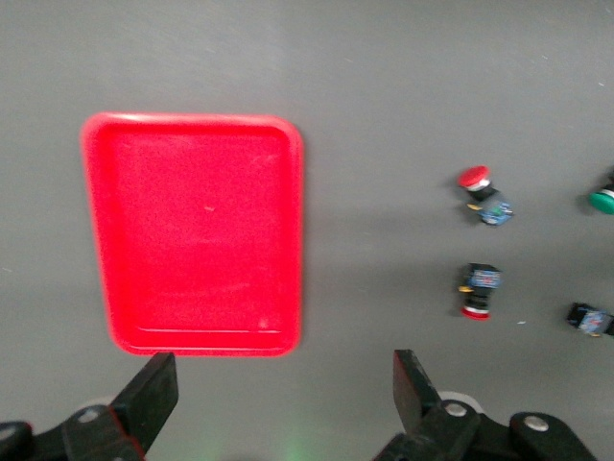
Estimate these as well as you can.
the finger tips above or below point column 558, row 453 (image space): above
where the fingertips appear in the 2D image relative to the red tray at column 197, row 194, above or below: below
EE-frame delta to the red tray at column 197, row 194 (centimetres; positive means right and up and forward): -14.0, 8.6, 33.6
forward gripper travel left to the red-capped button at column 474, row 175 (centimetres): 32.0
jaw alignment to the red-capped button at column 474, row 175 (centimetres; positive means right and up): 22.0, 11.0
